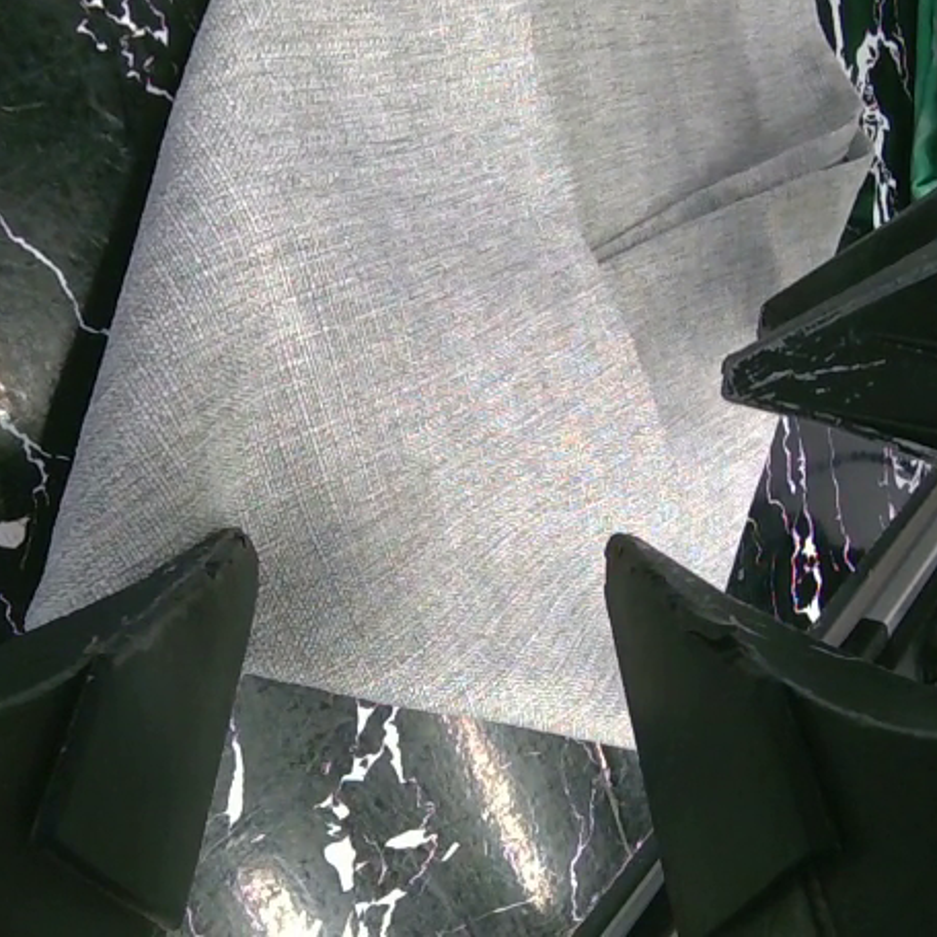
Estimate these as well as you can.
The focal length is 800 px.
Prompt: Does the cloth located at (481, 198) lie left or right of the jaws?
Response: right

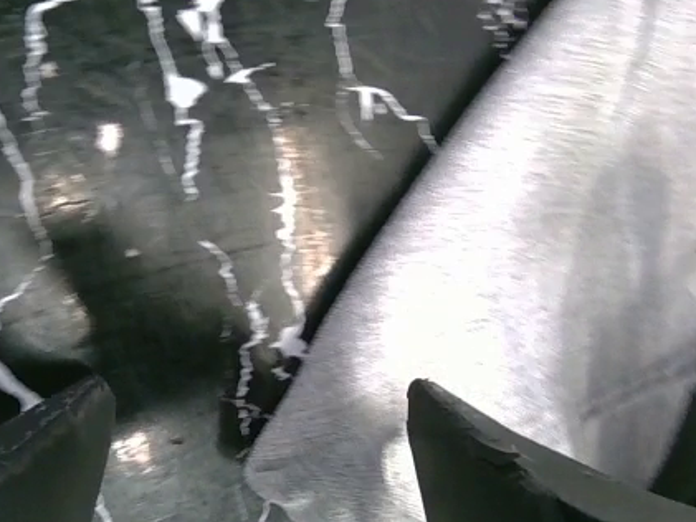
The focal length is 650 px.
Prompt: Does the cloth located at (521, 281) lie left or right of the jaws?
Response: right

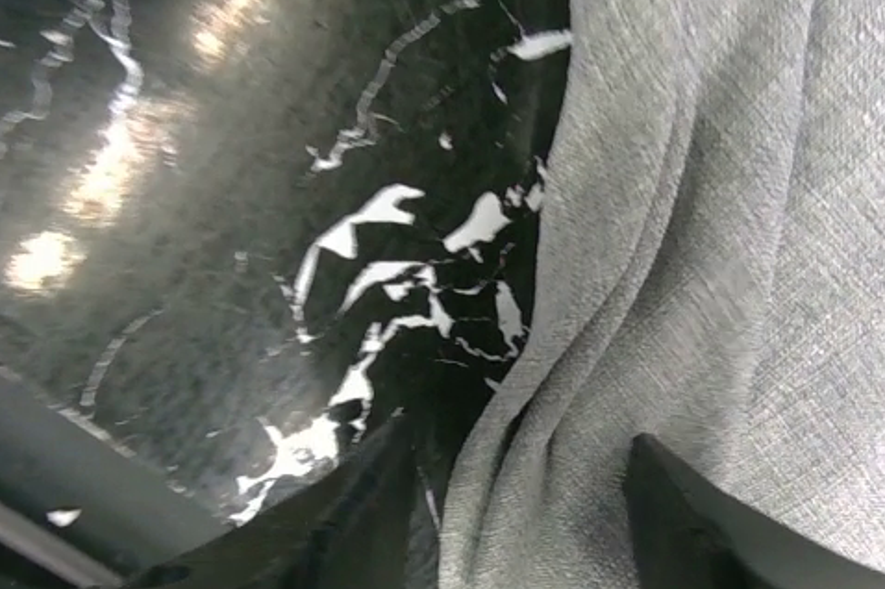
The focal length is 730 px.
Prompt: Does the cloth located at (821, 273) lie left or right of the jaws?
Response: right

